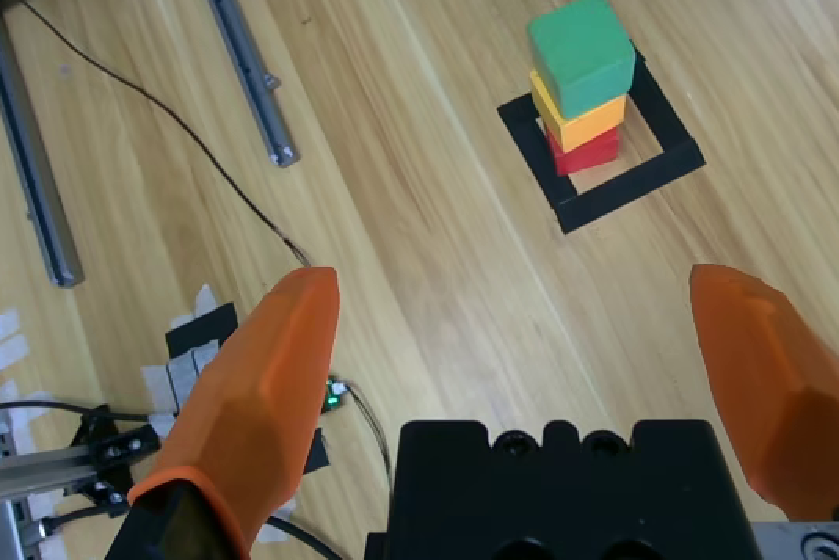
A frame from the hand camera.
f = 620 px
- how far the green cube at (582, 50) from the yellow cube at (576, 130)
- about 2.2 inches
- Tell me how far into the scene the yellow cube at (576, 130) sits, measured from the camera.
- about 13.6 inches
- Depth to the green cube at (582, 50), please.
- about 11.7 inches
